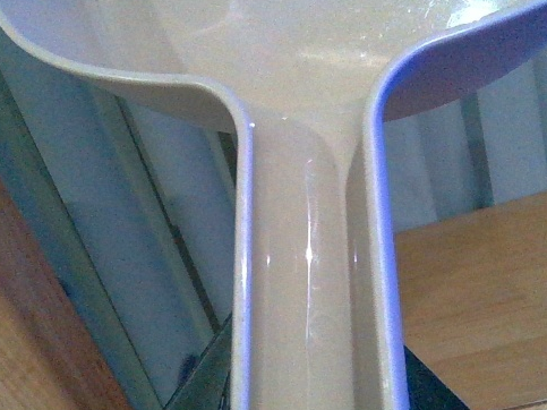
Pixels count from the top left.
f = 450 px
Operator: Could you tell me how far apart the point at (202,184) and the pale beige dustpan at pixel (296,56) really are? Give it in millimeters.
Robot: 555
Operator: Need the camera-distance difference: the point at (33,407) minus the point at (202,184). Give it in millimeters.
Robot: -401
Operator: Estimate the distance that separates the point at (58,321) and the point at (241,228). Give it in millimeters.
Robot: 300
